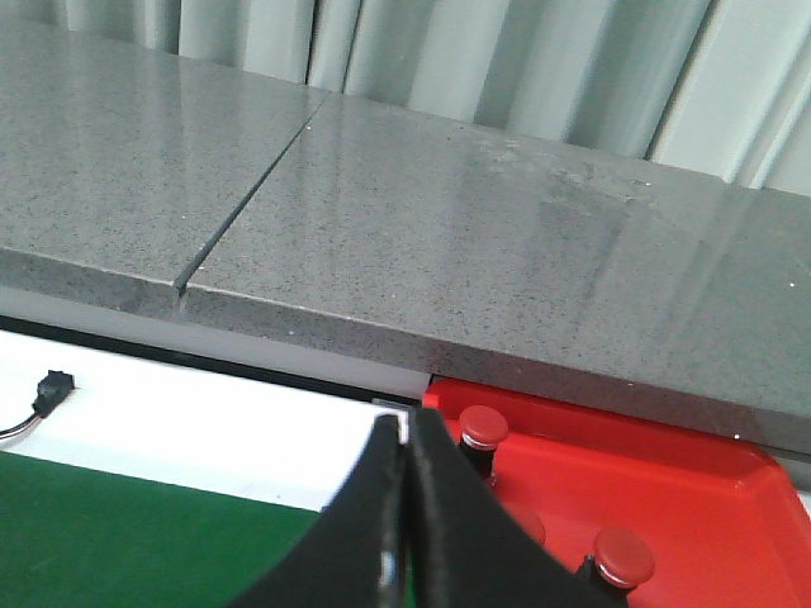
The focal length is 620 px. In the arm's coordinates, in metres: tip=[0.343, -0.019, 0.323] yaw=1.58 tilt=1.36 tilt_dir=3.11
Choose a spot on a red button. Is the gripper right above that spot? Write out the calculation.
Red button: at (624, 557)
Spot straight below the gripper: below the picture
Gap right in the picture: about 0.174 m
Gap up in the picture: about 0.159 m
Picture right, in the arm's axes = (cos(yaw), sin(yaw)) = (cos(1.58), sin(1.58)) = (-0.009, 1.000)
Picture up, in the arm's axes = (-sin(yaw), cos(yaw)) = (-1.000, -0.009)
Move = gap right * picture right + gap up * picture up = 0.174 * (-0.009, 1.000) + 0.159 * (-1.000, -0.009) = (-0.161, 0.173) m
New position = tip + move = (0.343, -0.019) + (-0.161, 0.173) = (0.182, 0.154) m
Distance to move = sqrt((-0.161)^2 + 0.173^2) = 0.236 m
Lined up (within 0.02 m)? 0.236 >= 0.02, so no
